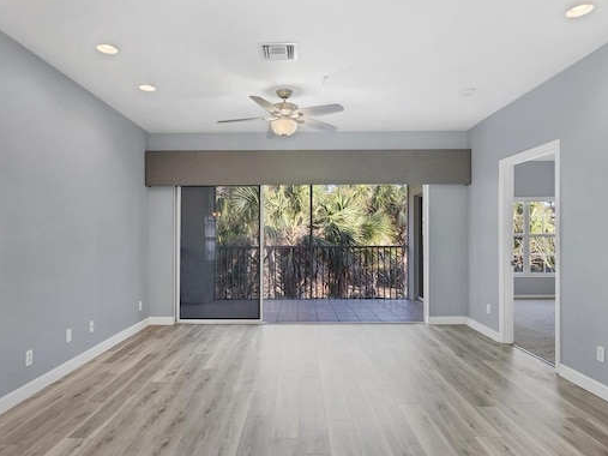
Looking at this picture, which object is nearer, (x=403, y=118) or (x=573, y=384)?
(x=573, y=384)

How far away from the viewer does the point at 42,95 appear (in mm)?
3206

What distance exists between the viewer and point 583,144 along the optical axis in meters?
3.29

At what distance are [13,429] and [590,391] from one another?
13.8 feet

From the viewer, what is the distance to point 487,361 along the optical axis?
3.88 meters

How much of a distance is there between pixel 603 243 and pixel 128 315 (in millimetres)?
4910

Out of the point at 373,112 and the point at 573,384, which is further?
the point at 373,112

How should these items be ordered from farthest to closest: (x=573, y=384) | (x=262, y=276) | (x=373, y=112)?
(x=262, y=276), (x=373, y=112), (x=573, y=384)

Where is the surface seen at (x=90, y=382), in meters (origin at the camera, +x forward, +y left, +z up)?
(3.28, 1.82, -1.32)

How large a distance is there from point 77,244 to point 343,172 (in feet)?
11.0

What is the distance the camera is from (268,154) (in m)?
5.42

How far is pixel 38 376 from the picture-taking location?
10.2ft

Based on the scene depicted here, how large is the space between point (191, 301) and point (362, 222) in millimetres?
3894

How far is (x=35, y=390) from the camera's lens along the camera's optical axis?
120 inches

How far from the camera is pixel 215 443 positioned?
2.32 m

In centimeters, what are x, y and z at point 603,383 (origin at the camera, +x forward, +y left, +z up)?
(303, -229, -119)

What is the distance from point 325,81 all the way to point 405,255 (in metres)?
4.81

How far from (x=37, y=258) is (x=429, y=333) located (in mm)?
4349

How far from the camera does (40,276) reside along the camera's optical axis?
10.3 feet

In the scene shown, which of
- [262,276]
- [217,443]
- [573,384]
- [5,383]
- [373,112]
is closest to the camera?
[217,443]

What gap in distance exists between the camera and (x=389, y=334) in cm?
496

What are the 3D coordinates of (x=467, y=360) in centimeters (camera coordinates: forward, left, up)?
(391, -162, -132)

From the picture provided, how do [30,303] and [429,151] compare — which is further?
[429,151]
